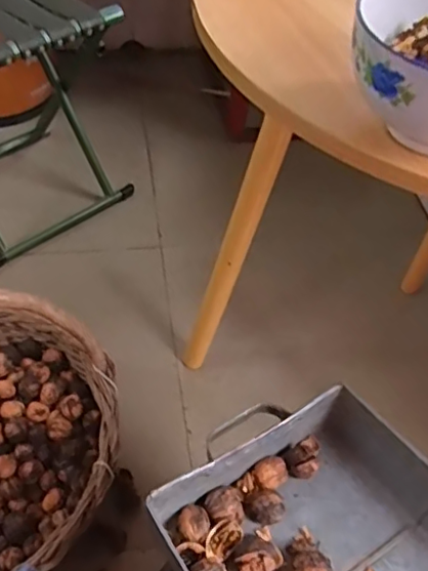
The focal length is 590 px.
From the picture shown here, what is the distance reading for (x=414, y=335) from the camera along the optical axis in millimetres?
1126

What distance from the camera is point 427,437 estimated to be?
102.2cm

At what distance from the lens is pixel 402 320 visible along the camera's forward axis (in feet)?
3.718

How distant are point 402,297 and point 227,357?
371 mm

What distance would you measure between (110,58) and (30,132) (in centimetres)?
41.7

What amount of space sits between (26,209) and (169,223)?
0.302 m

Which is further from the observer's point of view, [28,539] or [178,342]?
[178,342]

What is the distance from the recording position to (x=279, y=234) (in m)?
1.170

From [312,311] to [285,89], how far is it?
70.4cm

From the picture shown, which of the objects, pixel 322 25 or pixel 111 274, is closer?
pixel 322 25

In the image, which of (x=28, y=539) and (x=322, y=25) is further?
(x=28, y=539)

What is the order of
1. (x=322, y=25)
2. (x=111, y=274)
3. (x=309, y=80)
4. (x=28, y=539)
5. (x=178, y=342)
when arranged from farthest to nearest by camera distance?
1. (x=111, y=274)
2. (x=178, y=342)
3. (x=28, y=539)
4. (x=322, y=25)
5. (x=309, y=80)

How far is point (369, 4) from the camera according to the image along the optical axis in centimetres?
40.5

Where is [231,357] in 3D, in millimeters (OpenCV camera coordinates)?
(32, 133, 1050)

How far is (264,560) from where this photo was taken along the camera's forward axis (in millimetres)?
509

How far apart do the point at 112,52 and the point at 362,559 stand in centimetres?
158.4

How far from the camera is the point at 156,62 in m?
1.736

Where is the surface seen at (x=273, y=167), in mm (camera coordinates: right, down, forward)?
(69, -132, 710)

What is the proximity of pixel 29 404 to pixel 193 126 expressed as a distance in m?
1.035

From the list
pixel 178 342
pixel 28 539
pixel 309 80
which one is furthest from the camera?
pixel 178 342

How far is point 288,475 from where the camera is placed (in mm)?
589

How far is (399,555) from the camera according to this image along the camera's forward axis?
0.544 m

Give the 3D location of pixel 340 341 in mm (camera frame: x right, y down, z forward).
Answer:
(231, 108, 1086)
